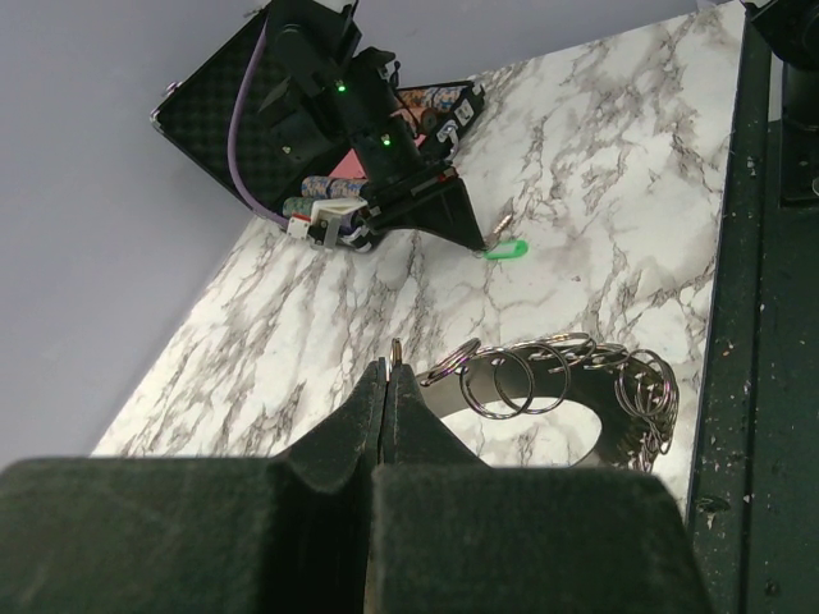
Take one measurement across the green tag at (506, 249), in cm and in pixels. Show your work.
Physical size ≈ 4.0 cm
Endpoints: (489, 251), (527, 248)
Apparent size = sqrt((527 - 489)^2 + (251 - 248)^2) = 38 px
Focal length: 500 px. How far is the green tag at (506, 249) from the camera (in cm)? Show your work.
Distance = focal length * physical size / apparent size = 500 * 4.0 / 38 = 52.6 cm
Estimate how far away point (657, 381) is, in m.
0.360
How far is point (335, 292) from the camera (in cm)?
61.7
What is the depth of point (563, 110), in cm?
61.2
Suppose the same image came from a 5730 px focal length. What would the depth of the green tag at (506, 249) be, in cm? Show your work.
Distance = focal length * physical size / apparent size = 5730 * 4.0 / 38 = 603.2 cm
